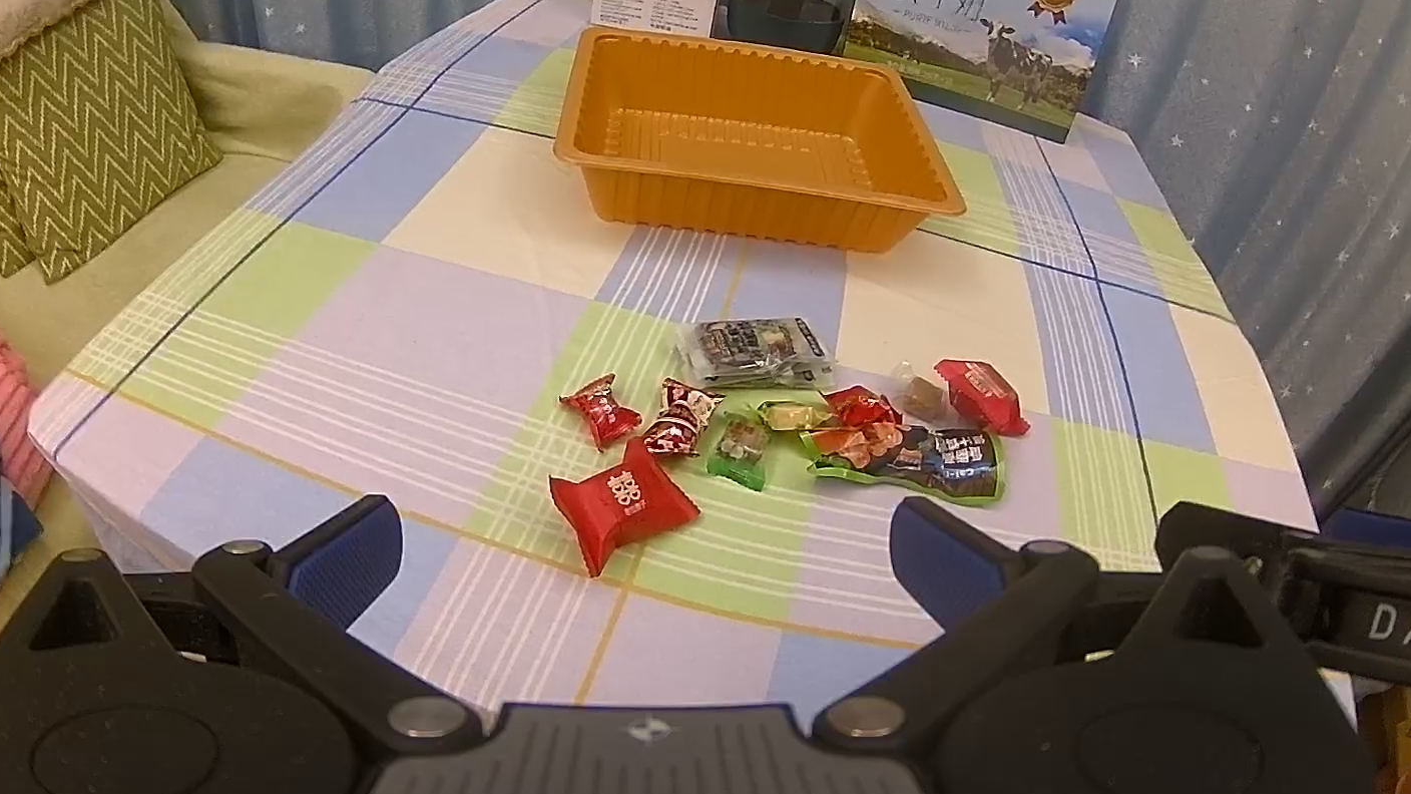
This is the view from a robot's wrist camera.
[request] Suppose someone at the camera is told the long green pouch is rightward of the big red packet located at (624, 504). Were they told the truth?
[reply] yes
[request] To approach the milk carton located at (983, 23), should a gripper at the image's centre head right or left in the picture?
[reply] right
[request] Which direction, left or right, must x grow across the image so that the long green pouch gets a smaller x than the dark red candy located at (682, 424)?
[reply] left
